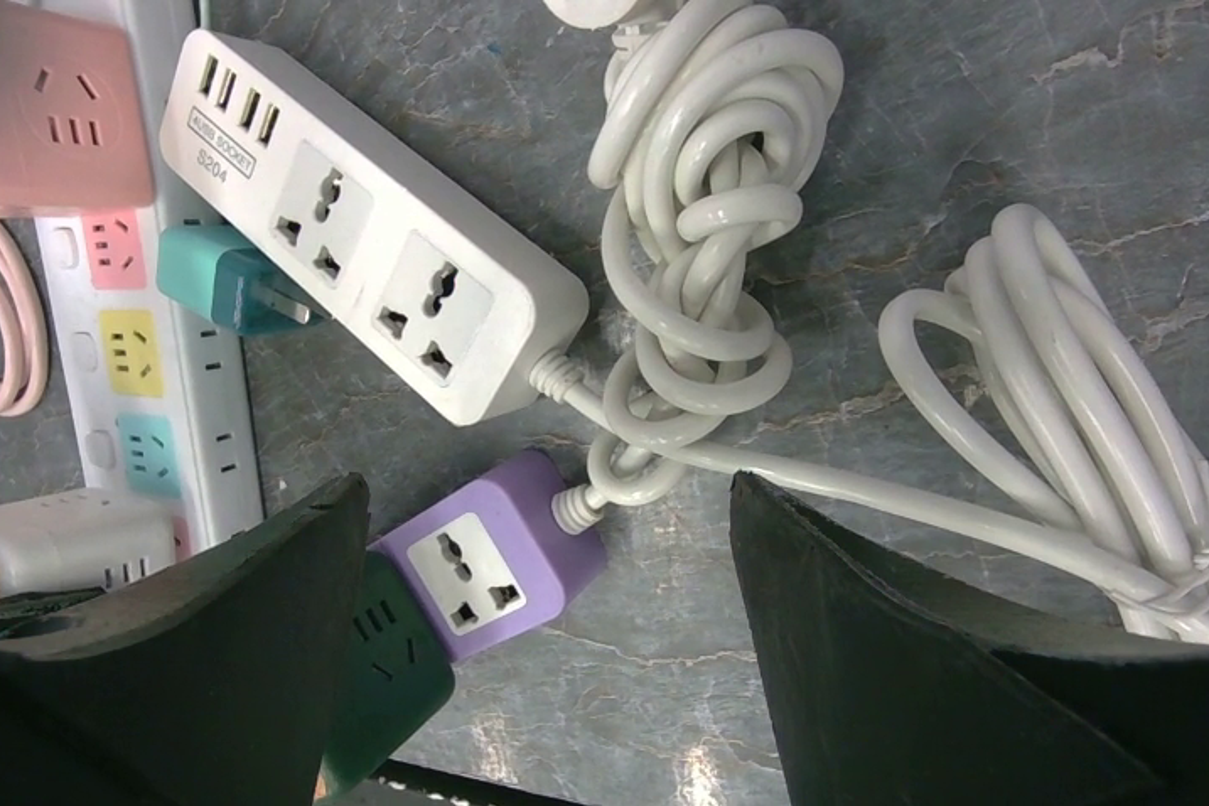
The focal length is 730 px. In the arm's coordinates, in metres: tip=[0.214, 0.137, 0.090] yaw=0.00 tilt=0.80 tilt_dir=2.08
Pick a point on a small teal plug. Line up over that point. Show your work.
Small teal plug: pixel (223, 287)
Where the gripper would land: (629, 440)
Error right in the picture ~ -0.141 m
Error up in the picture ~ 0.036 m
Picture right, in the arm's axes = (cos(yaw), sin(yaw)) = (cos(0.00), sin(0.00)) = (1.000, 0.000)
Picture up, in the arm's axes = (-sin(yaw), cos(yaw)) = (0.000, 1.000)
Move = error right * picture right + error up * picture up = -0.141 * (1.000, 0.000) + 0.036 * (0.000, 1.000) = (-0.141, 0.036) m
Goal = tip + move = (0.214, 0.137) + (-0.141, 0.036) = (0.073, 0.173) m
Length of the move = sqrt((-0.141)**2 + 0.036**2) = 0.146 m
Already lined up (within 0.02 m)? 0.146 >= 0.02, so no
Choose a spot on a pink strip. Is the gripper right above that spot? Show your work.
Pink strip: pixel (29, 102)
Where the gripper would land: (629, 440)
Error right in the picture ~ -0.184 m
Error up in the picture ~ 0.093 m
Picture right, in the arm's axes = (cos(yaw), sin(yaw)) = (cos(0.00), sin(0.00)) = (1.000, 0.000)
Picture up, in the arm's axes = (-sin(yaw), cos(yaw)) = (0.000, 1.000)
Move = error right * picture right + error up * picture up = -0.184 * (1.000, 0.000) + 0.093 * (0.000, 1.000) = (-0.184, 0.093) m
Goal = tip + move = (0.214, 0.137) + (-0.184, 0.093) = (0.030, 0.230) m
Length of the move = sqrt((-0.184)**2 + 0.093**2) = 0.206 m
Lined up (within 0.02 m)? 0.206 >= 0.02, so no
